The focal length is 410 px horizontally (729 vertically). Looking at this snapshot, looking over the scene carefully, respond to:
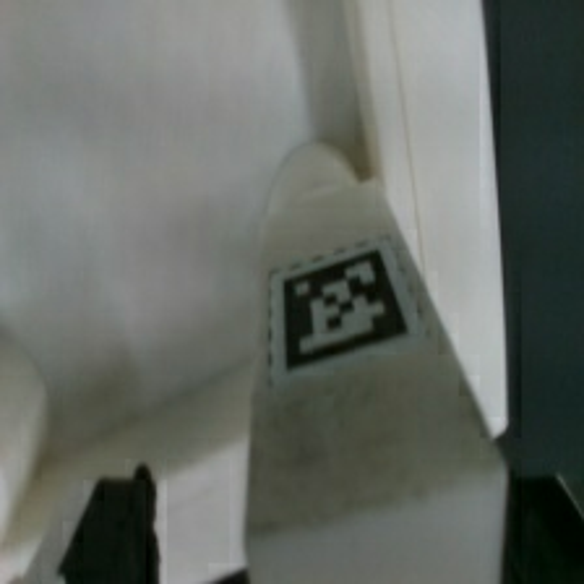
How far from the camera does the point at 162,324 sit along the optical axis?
140mm

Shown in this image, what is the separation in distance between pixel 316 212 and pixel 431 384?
0.05 m

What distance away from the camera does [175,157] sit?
0.417 feet

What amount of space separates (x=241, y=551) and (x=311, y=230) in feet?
0.22

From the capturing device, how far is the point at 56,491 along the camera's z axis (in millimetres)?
141

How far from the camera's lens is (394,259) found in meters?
0.08

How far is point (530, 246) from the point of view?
0.14 meters

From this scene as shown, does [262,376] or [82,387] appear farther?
[82,387]

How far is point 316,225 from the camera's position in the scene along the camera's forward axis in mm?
99

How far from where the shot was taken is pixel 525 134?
13.4cm

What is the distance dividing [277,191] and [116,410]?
0.07 meters

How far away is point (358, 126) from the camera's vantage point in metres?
0.13

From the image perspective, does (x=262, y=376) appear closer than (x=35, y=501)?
Yes

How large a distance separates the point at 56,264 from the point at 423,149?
11.4 centimetres

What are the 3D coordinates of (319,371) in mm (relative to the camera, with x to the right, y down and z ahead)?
(4, 8, 67)

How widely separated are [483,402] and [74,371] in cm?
13.4

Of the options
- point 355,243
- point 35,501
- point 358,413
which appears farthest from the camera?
point 35,501

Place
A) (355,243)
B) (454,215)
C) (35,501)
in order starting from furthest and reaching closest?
(35,501)
(454,215)
(355,243)

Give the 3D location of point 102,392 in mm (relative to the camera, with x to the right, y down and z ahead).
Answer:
(-67, 21, 144)

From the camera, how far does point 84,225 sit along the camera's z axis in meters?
0.13

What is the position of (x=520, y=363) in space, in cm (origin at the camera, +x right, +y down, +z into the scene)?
(8.4, 1.6, 15.5)

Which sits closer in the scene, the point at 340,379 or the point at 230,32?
the point at 340,379

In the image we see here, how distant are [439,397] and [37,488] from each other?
0.14 metres
